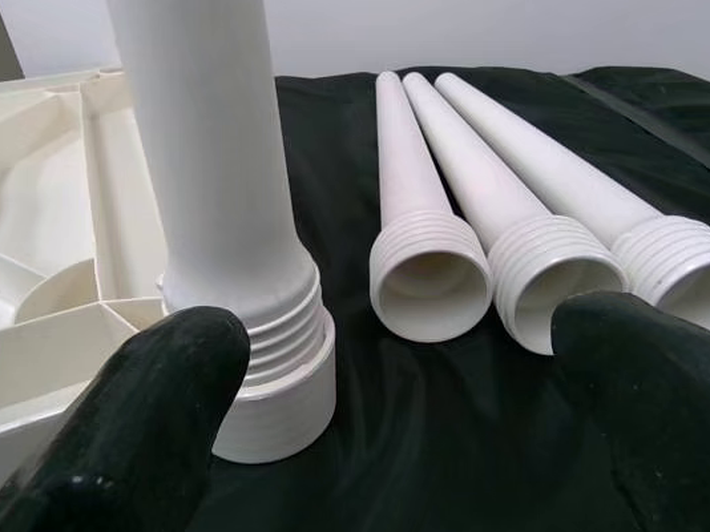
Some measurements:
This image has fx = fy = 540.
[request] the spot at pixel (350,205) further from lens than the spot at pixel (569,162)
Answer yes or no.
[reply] yes
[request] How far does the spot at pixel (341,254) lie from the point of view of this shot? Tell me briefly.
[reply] I'd estimate 29.3 cm.
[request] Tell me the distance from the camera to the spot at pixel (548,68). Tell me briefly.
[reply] Its depth is about 59.3 cm.
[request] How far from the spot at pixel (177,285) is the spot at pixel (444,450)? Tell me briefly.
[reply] The distance is about 10.7 cm.
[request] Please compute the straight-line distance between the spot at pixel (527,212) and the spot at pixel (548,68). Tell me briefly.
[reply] I'd say 42.0 cm.
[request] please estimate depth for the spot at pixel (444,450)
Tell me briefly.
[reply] 18.9 cm, roughly.
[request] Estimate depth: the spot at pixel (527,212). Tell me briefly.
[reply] It's roughly 24.5 cm from the lens.
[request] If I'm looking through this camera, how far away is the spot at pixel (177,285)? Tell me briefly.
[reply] Estimated at 15.9 cm.
